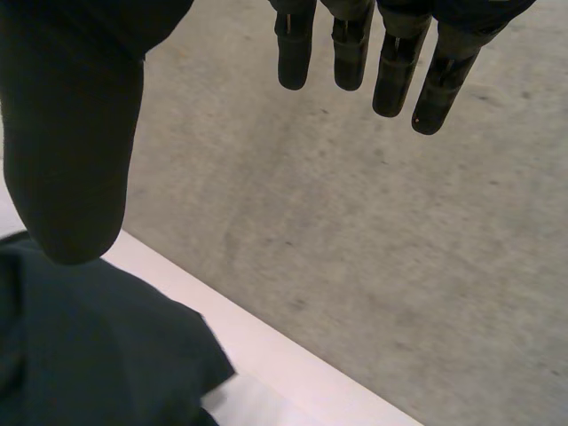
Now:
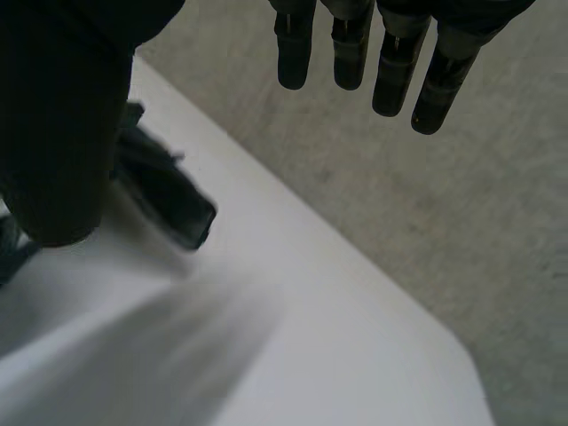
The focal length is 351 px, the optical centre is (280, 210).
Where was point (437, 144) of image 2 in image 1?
[401, 258]
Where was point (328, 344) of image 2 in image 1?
out of view
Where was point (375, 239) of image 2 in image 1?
[364, 362]
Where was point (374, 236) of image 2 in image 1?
[362, 359]
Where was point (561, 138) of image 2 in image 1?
[516, 236]
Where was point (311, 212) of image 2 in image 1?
[293, 345]
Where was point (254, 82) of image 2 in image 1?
[211, 222]
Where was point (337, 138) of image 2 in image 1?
[304, 266]
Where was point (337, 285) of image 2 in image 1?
out of view
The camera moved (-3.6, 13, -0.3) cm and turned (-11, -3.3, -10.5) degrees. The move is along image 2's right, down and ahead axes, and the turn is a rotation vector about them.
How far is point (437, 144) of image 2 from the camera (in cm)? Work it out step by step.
In image 1: (401, 258)
Lens distortion: small
Corrected for the turn = (401, 258) rotated by (11, 3.3, 10.5) degrees = (417, 214)
Disparity in y = 214 - 144 = 70 px
Pixels from centre = 214 - 210 = 4 px
Depth = (focal length * move down - pixels from centre * move ahead) / disparity = (351 * 13 - 4 * (-0.3)) / 70 = (4563 - (-1.2)) / 70 = 4564.2 / 70 = 65.2 cm
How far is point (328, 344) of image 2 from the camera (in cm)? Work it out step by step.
In image 1: out of view, so can't triangulate
Estimated depth: about 40.2 cm
